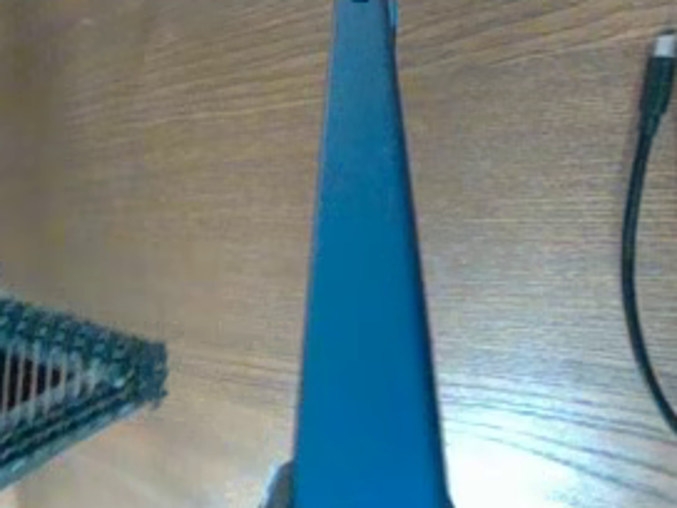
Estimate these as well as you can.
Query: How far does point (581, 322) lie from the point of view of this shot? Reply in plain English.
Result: Point (581, 322) has a depth from the camera of 0.303 m.
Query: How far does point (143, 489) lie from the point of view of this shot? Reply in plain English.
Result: Point (143, 489) has a depth from the camera of 0.649 m.
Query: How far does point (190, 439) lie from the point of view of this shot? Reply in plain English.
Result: Point (190, 439) has a depth from the camera of 0.573 m.
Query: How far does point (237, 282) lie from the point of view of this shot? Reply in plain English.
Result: Point (237, 282) has a depth from the camera of 0.490 m.
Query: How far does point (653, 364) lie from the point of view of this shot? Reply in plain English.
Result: Point (653, 364) has a depth from the camera of 0.281 m.
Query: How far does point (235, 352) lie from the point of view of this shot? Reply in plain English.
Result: Point (235, 352) has a depth from the camera of 0.505 m.
